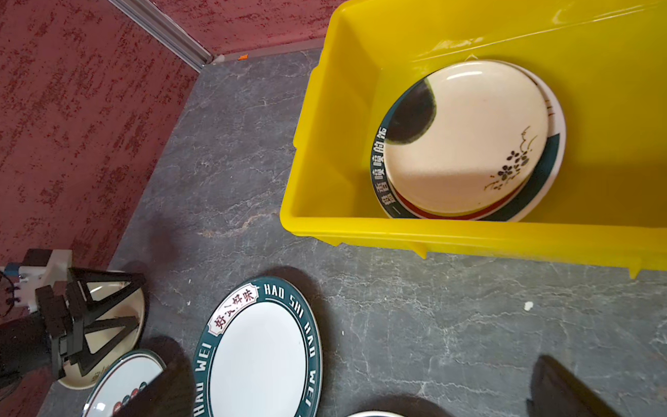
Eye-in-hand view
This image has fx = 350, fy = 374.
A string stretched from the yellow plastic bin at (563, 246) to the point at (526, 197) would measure 3.5 inches.
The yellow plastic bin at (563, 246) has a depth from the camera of 7.2 inches.
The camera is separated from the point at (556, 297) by 10.2 inches.
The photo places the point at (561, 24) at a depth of 12.2 inches.
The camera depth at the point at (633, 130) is 10.1 inches.
